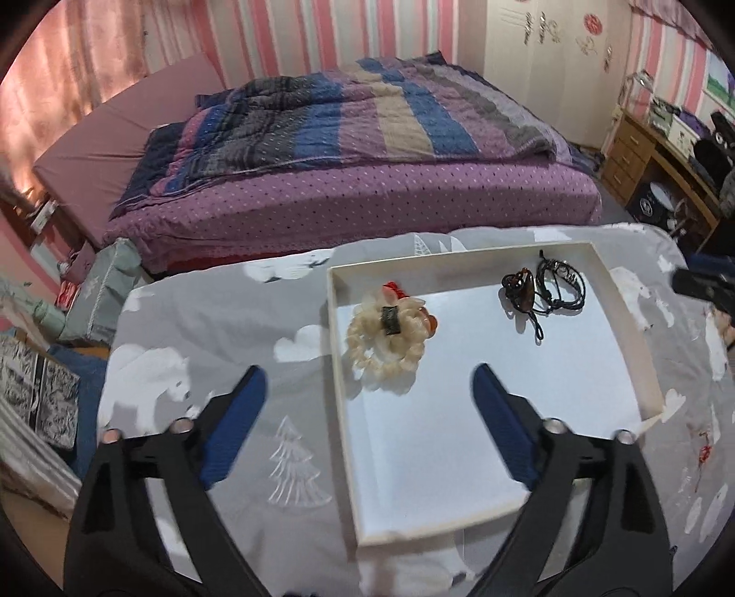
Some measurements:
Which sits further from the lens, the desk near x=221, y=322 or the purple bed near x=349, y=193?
purple bed

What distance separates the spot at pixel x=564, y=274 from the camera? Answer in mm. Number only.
284

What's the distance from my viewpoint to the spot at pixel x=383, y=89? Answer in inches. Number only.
48.1

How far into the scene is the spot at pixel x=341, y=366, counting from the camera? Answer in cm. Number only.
23.3

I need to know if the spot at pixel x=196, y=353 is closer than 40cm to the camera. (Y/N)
Y

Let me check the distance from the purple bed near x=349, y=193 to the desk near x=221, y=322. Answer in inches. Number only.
27.4

